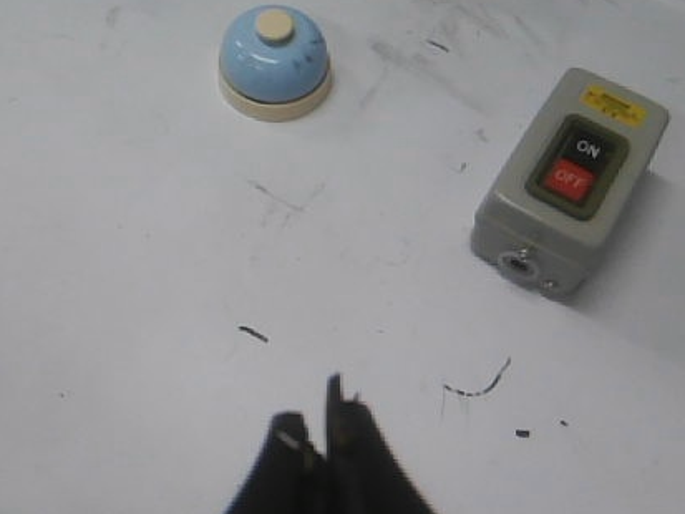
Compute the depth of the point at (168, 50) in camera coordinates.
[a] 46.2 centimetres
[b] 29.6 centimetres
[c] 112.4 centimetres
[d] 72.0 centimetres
a

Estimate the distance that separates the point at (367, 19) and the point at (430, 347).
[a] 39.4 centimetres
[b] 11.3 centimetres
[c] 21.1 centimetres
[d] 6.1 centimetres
c

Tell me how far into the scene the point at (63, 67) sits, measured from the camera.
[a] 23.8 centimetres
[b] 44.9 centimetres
b

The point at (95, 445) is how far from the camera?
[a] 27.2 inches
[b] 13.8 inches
b

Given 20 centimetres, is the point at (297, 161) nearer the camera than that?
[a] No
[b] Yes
a

